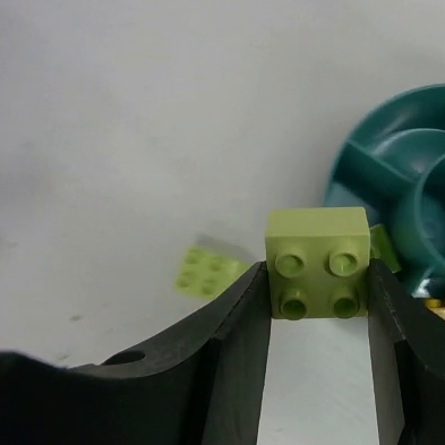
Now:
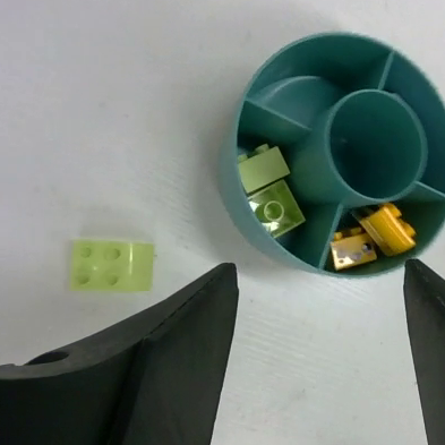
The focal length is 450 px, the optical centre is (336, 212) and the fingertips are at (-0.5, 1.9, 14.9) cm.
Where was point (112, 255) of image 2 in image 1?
[214, 268]
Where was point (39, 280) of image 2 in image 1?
[154, 274]
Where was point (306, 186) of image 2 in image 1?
[401, 242]
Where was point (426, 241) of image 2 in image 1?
out of view
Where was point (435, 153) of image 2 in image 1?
out of view
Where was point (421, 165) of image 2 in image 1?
out of view
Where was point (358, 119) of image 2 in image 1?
out of view
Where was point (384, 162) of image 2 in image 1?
out of view
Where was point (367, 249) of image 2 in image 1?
out of view
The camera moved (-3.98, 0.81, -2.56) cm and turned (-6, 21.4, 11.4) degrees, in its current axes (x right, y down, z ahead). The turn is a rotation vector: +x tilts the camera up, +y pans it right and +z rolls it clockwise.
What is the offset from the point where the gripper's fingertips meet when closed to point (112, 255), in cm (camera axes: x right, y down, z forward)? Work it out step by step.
In image 1: (214, 268)
Lens distortion: small
Without the rotation = (214, 268) rotated by (6, -21.4, -11.4) degrees = (19, 272)
Disparity in x = 19 − 112 = -93 px
Pixels from centre = 19 − 336 = -317 px
Depth = (focal length × move right − pixels from centre × move ahead) / disparity = (450 × (-3.98) − (-317) × (-2.56)) / (-93) = (-1791 − 811.52) / (-93) = -2602.52 / (-93) = 28.0 cm
Right of the camera ≈ -14.1 cm
Down from the camera ≈ 2.7 cm
From the fingertips = (right, down, depth) − fingertips = (-14.1, 2.7, 28.0) − (-0.5, 1.9, 14.9) = (-13.6, 0.8, 13.1) cm
Between the fingers? no
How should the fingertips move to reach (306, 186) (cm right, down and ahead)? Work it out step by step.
In image 1: (401, 242)
Lens distortion: small
Without the rotation = (401, 242) rotated by (6, -21.4, -11.4) degrees = (232, 198)
Disparity in x = 232 − 306 = -74 px
Pixels from centre = 232 − 336 = -104 px
Depth = (focal length × move right − pixels from centre × move ahead) / disparity = (450 × (-3.98) − (-104) × (-2.56)) / (-74) = (-1791 − 266.24) / (-74) = -2057.24 / (-74) = 27.8 cm
Right of the camera = (x − centre x) × depth / focal length = (306 − 336) × 27.8 / 450 = -1.9 cm
Down from the camera = (y − centre y) × depth / focal length = (186 − 212) × 27.8 / 450 = -1.6 cm
From the fingertips = (right, down, depth) − fingertips = (-1.9, -1.6, 27.8) − (-0.5, 1.9, 14.9) = (-1.4, -3.5, 12.9) cm
Between the fingers? no
